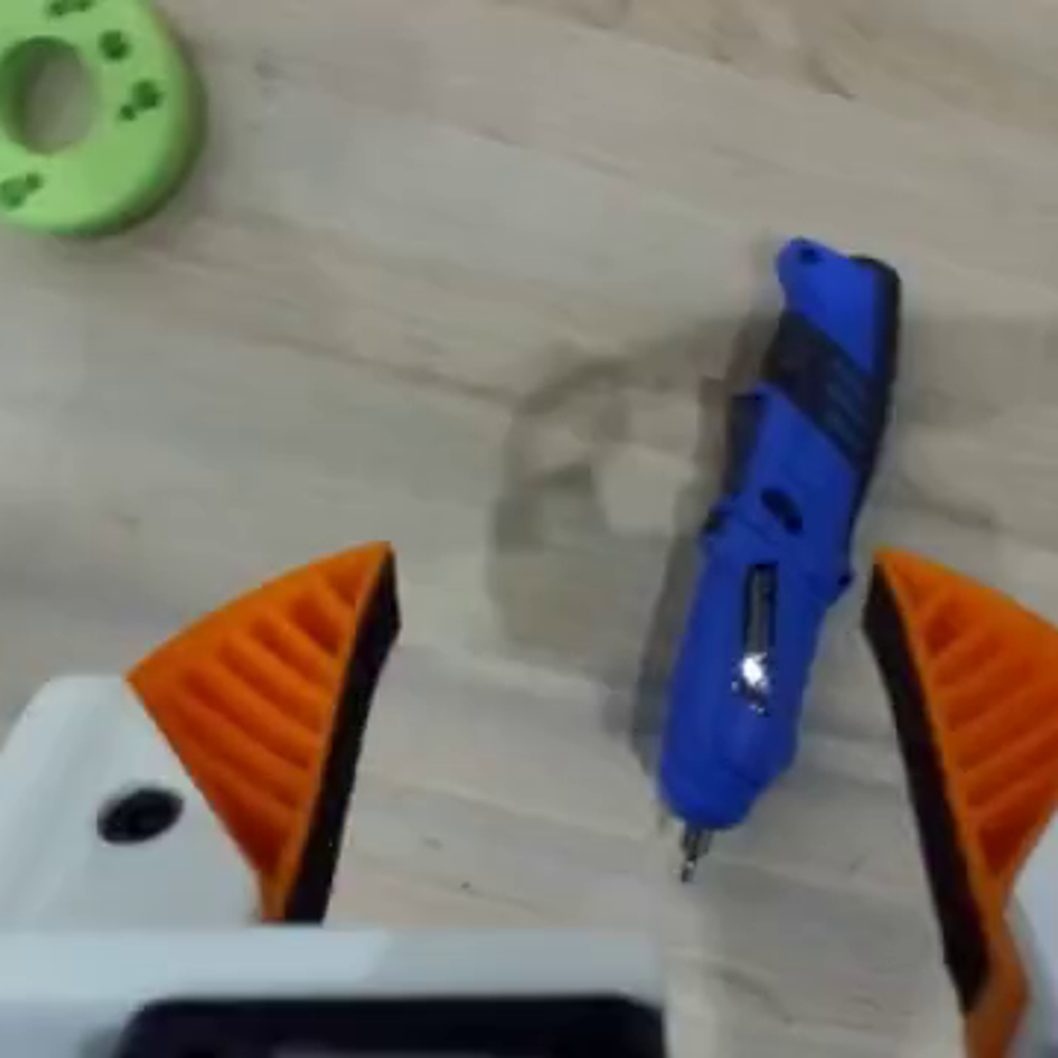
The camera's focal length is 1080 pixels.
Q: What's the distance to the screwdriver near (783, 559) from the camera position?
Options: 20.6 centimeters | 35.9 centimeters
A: 35.9 centimeters
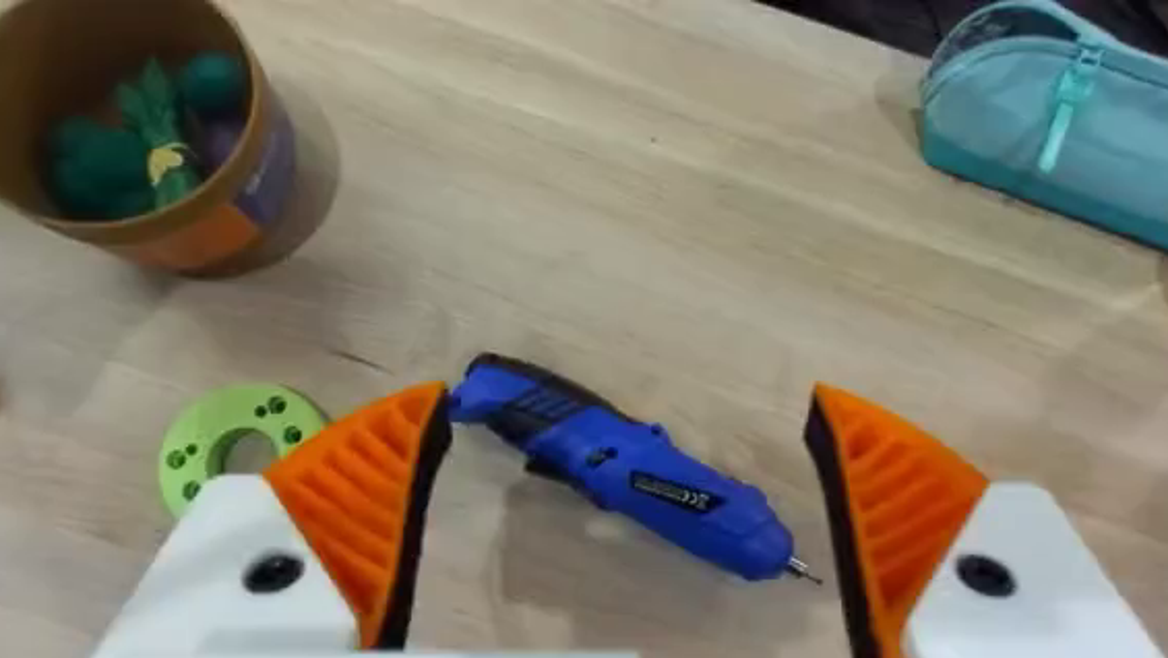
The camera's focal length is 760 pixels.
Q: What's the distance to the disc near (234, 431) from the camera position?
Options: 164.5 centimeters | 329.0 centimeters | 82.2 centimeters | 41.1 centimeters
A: 41.1 centimeters
